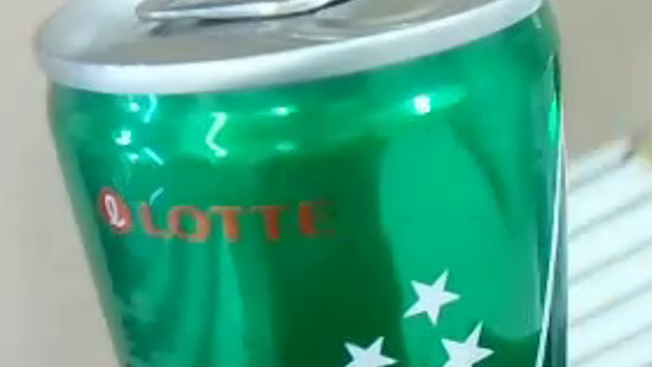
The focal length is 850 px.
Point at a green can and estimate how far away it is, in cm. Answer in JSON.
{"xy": [309, 127], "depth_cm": 7.9}
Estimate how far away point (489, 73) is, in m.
0.083
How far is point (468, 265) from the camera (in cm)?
8.7
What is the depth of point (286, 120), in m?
0.079
